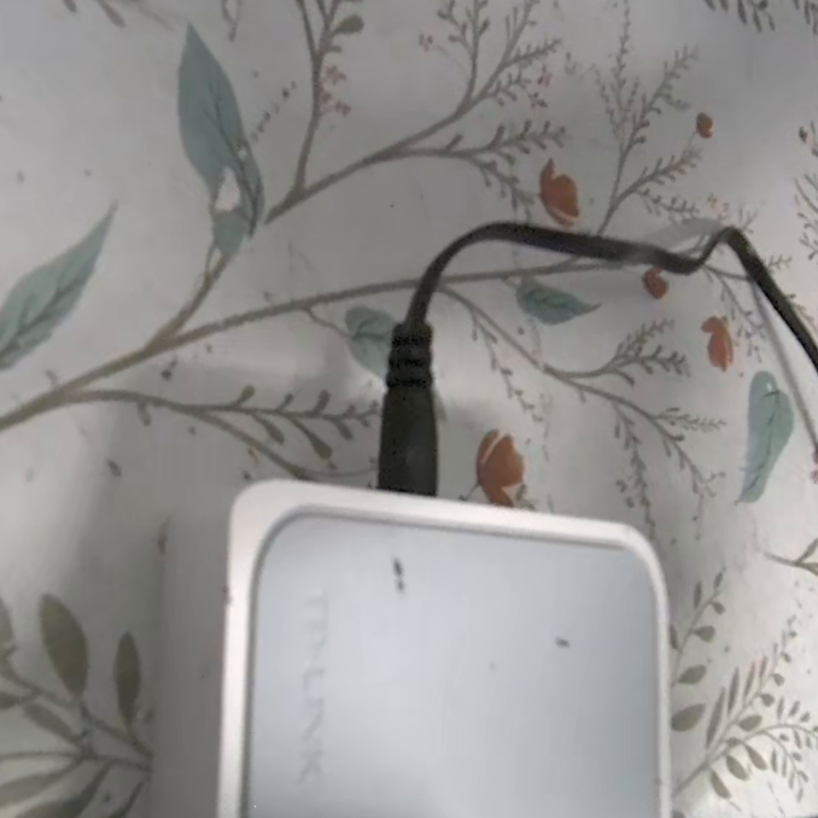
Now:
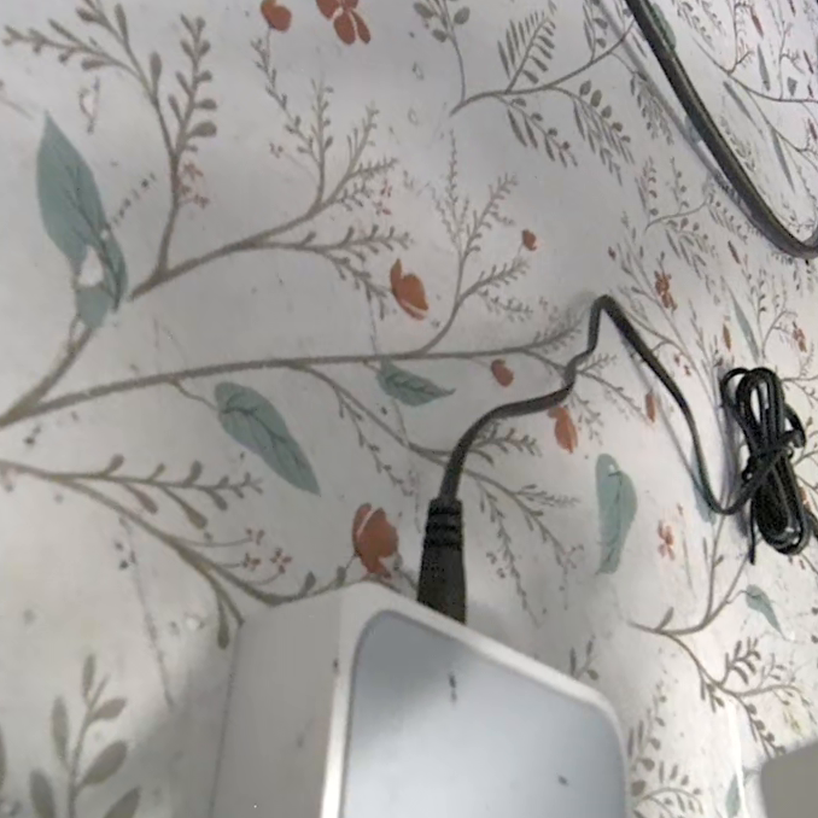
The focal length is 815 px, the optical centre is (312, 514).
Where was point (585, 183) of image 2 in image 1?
[781, 50]
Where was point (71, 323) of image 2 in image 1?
[208, 252]
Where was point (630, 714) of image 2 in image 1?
[752, 647]
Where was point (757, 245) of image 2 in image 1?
out of view
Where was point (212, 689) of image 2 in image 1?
hidden
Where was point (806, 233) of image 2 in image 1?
out of view
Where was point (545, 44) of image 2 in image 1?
out of view
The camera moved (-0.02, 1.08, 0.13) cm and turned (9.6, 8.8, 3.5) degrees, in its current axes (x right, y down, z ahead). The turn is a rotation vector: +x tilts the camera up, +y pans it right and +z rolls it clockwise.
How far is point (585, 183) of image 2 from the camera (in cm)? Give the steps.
Same point in image 1: (781, 50)
Lens distortion: small, but non-square pixels can throw off triangulation
Depth by eye ≈ 24.0 cm
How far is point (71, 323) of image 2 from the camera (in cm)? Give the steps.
Same point in image 1: (208, 252)
Lens distortion: small, but non-square pixels can throw off triangulation
Depth by eye ≈ 11.1 cm
